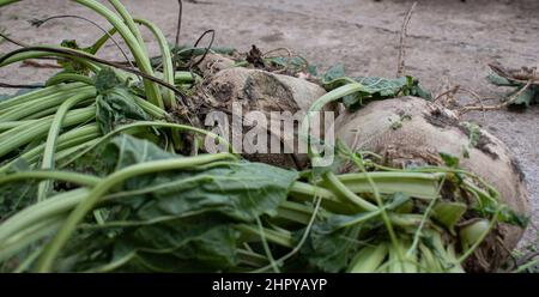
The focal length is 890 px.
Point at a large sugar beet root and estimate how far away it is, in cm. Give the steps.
Location: (434, 138)
Edges: (343, 114), (525, 188)
Size in pixels = sqrt((525 - 343)^2 + (188 - 114)^2) = 196 px
Real size: about 19.0 cm
Distance from the camera = focal length * real size / size in pixels = 890 * 19.0 / 196 = 86.3 cm
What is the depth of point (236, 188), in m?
0.708
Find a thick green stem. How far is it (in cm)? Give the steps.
Location: (107, 187)
Edges: (37, 266), (229, 153)
Size in pixels = sqrt((229 - 37)^2 + (266 - 153)^2) = 223 px
Real size: about 16.1 cm
Distance from the camera = focal length * real size / size in pixels = 890 * 16.1 / 223 = 64.3 cm
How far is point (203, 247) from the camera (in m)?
0.691
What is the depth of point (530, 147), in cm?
113.2
